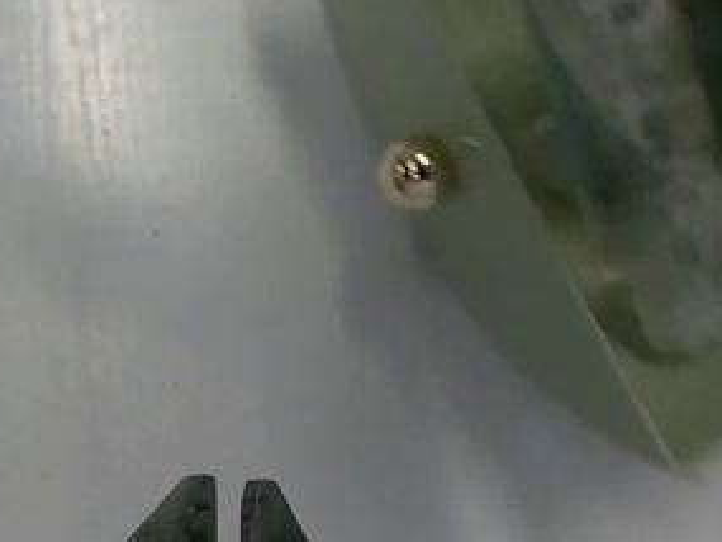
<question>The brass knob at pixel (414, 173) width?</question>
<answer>Roughly 22 millimetres</answer>
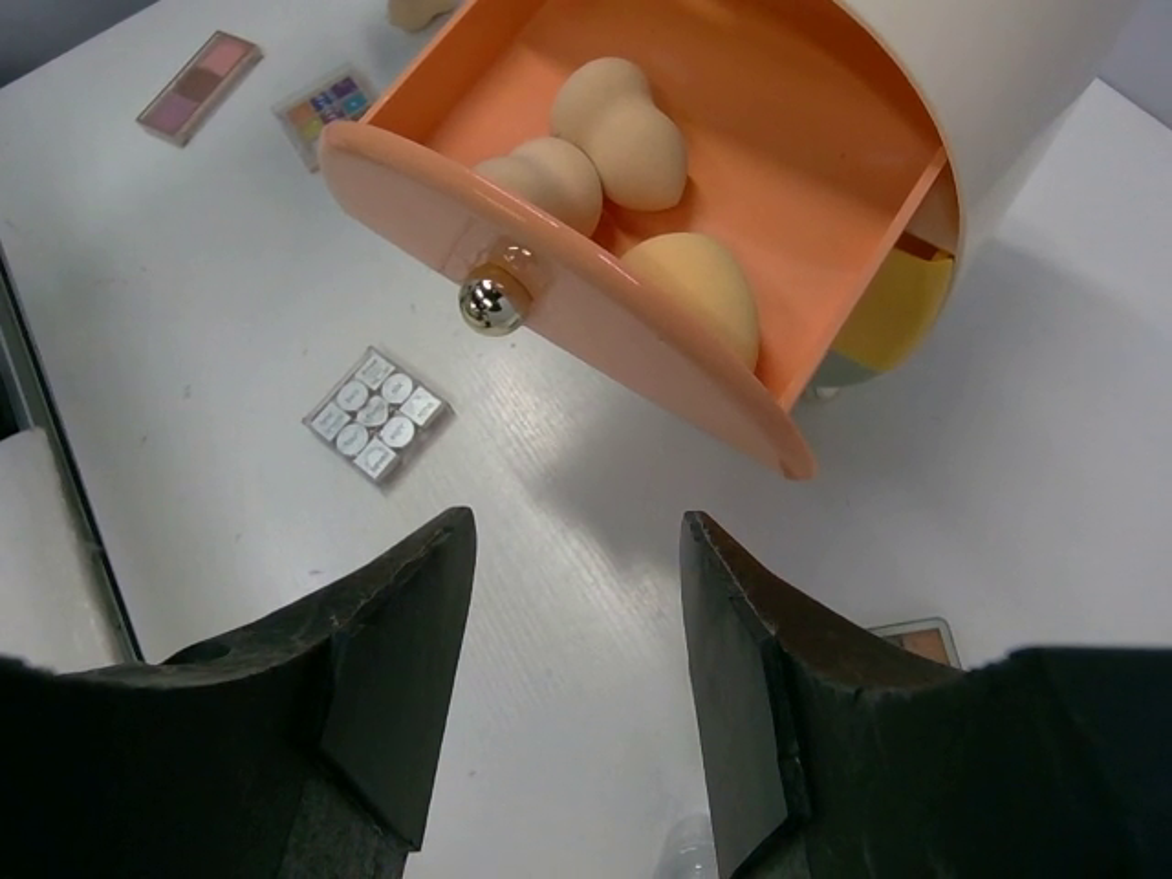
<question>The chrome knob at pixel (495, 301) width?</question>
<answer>Roughly 21 millimetres</answer>
